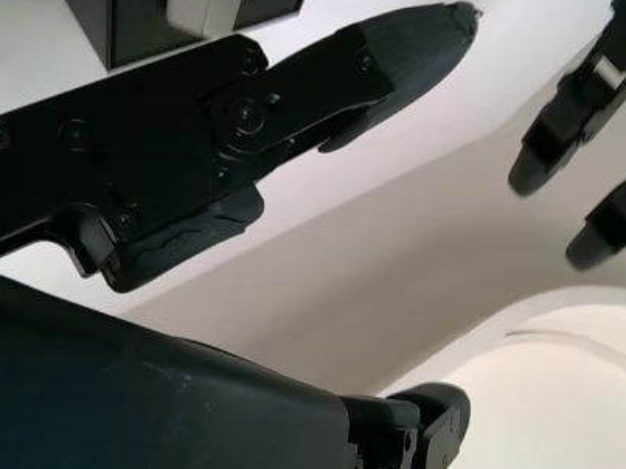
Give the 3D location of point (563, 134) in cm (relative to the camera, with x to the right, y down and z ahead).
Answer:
(11.3, -4.5, 27.7)

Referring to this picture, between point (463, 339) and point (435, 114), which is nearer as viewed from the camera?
point (435, 114)

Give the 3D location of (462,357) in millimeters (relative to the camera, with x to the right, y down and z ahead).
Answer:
(224, 186, 920)

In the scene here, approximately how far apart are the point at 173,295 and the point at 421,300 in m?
0.494

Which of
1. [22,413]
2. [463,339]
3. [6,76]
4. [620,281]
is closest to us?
[22,413]

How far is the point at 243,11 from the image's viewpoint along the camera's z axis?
0.778 feet

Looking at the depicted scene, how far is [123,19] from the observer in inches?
8.03

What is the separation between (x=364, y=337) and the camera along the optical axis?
3.621ft

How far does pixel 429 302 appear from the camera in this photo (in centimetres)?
114.5

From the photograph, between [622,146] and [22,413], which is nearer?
[22,413]

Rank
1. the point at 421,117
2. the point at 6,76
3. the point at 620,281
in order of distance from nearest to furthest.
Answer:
the point at 6,76 < the point at 421,117 < the point at 620,281

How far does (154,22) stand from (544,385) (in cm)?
105.2

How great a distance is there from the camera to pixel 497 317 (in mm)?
945

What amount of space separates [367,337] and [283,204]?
1.574ft

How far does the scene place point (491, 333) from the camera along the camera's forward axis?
3.068 ft

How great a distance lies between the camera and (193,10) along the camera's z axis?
0.204 m

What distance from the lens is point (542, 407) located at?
1.071 metres

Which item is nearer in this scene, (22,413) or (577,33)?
(22,413)

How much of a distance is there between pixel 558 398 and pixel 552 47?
64.8cm

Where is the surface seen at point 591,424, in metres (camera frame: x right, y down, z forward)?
(0.490, 0.336, 1.072)

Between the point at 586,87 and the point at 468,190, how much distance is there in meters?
0.971

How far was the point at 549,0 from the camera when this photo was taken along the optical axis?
55.9cm

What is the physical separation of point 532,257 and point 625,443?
36.8 centimetres
